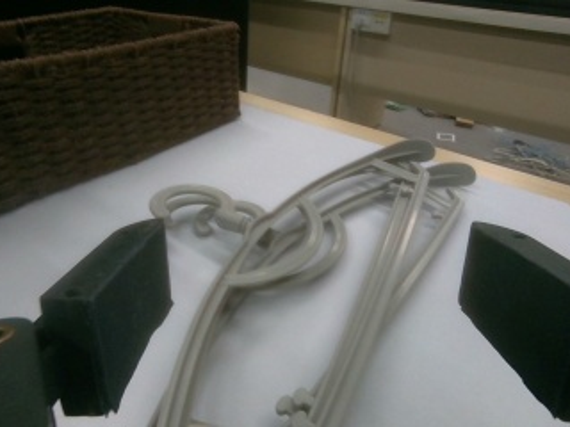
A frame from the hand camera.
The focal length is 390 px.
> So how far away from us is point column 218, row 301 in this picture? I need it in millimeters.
Roughly 250 millimeters.
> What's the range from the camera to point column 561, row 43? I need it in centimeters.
Roughly 125.2 centimeters.
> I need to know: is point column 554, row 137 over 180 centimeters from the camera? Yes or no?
No.
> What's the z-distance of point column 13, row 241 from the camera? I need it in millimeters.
Roughly 307 millimeters.
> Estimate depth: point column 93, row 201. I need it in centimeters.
Roughly 35.9 centimeters.
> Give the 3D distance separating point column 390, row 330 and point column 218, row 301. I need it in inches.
Roughly 4.5 inches.
